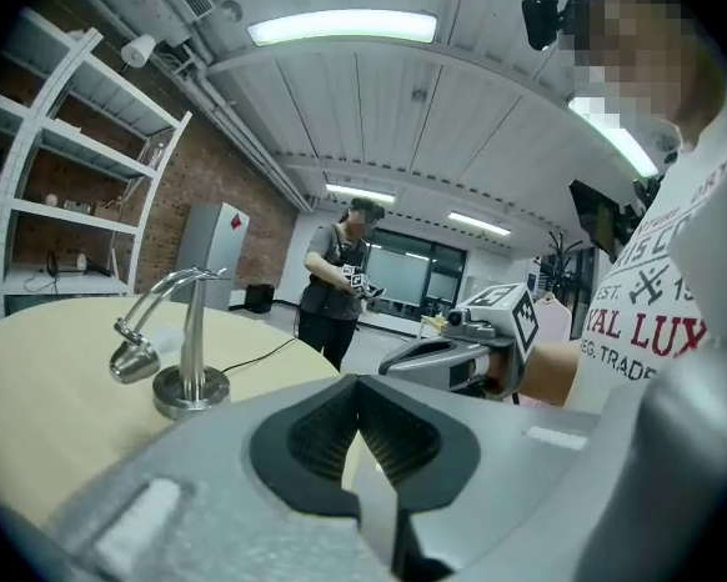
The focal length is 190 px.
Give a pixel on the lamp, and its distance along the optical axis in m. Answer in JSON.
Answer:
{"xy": [187, 344], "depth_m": 0.219}

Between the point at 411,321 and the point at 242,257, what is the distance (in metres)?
3.812

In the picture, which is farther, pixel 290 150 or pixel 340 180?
pixel 340 180

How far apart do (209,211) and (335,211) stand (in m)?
3.263

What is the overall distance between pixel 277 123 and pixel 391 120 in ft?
4.919

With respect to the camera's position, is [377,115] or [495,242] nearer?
[377,115]

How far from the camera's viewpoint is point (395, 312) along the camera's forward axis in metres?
4.535

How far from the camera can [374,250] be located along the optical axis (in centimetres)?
452.9

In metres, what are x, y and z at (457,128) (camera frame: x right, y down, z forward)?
(0.992, -1.657, 1.444)

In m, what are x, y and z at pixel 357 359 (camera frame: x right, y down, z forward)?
(-0.070, 0.920, 2.452)

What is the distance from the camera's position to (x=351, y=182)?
3.240 m

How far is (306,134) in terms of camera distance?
6.652 ft

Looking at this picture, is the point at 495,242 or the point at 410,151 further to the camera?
the point at 495,242

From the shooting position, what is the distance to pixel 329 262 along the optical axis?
1.074 metres

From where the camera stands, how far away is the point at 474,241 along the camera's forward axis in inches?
172.10

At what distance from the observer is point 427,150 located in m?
1.939

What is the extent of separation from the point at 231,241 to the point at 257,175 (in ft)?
5.073

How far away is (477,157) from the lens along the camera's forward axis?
1.776 m
